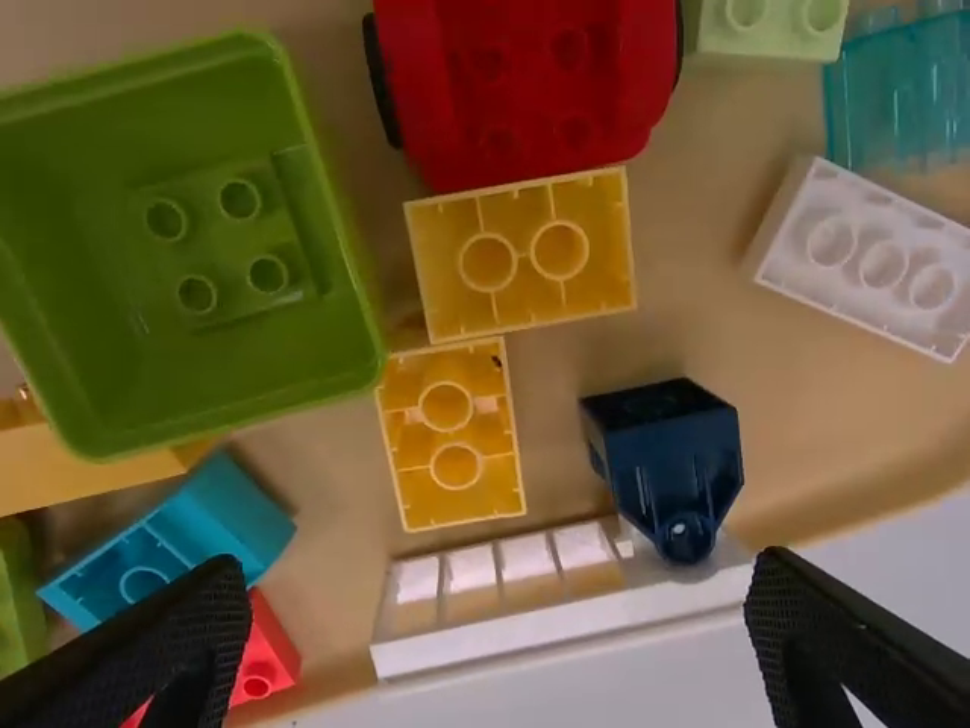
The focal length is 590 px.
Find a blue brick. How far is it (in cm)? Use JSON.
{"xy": [664, 440], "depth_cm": 13.8}
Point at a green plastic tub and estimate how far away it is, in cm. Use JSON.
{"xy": [184, 287], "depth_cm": 13.6}
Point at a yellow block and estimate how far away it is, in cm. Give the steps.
Pixel: (531, 254)
Edge pixels: (418, 273), (629, 237)
Apparent size = √((629 − 418)² + (273 − 237)²) = 214 px
True size ≈ 4.7 cm
Distance from the camera = focal length × true size / apparent size = 590 × 4.7 / 214 = 13.0 cm
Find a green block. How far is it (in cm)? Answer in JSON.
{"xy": [760, 29], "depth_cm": 12.2}
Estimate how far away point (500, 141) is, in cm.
12.4
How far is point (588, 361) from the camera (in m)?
0.164
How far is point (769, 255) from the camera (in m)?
0.144
